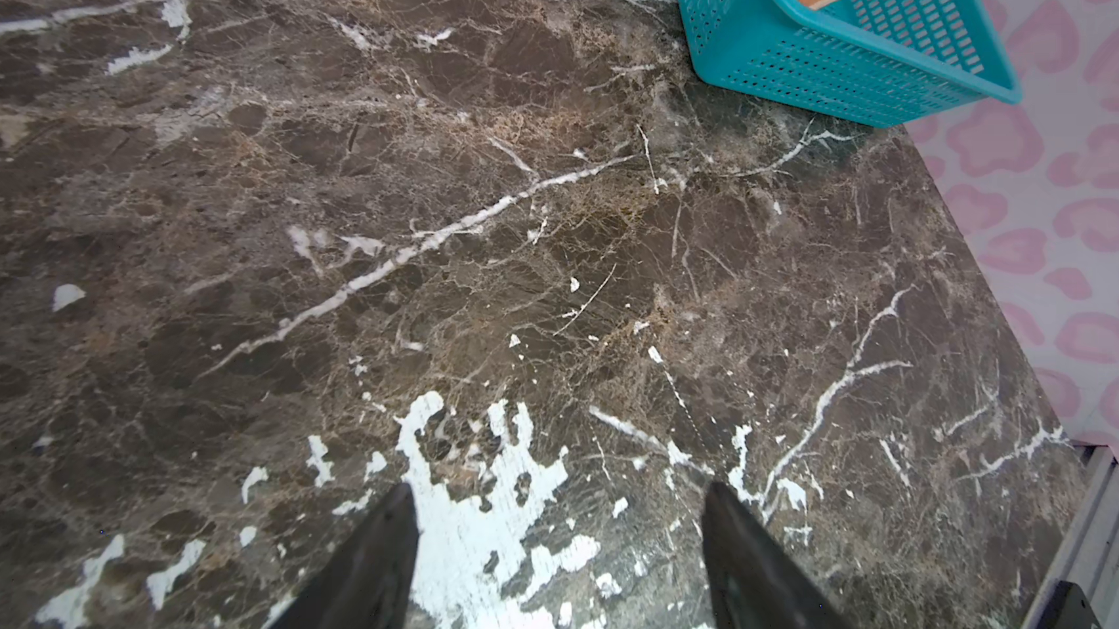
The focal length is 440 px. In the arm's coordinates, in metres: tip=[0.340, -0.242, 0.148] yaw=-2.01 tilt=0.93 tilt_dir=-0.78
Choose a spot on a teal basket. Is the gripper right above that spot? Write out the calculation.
Teal basket: pixel (885, 58)
Spot straight below the gripper: (431, 478)
Gap right in the picture ≈ 0.302 m
Gap up in the picture ≈ 0.276 m
Picture right, in the arm's axes = (cos(yaw), sin(yaw)) = (cos(-2.01), sin(-2.01)) = (-0.425, -0.905)
Picture up, in the arm's axes = (-sin(yaw), cos(yaw)) = (0.905, -0.425)
Move = gap right × picture right + gap up × picture up = 0.302 × (-0.425, -0.905) + 0.276 × (0.905, -0.425) = (0.121, -0.391) m
Goal = tip + move = (0.340, -0.242) + (0.121, -0.391) = (0.461, -0.633) m
Length of the move = √(0.121² + (-0.391)²) = 0.409 m
Lined up (within 0.02 m)? 0.409 ≥ 0.02, so no
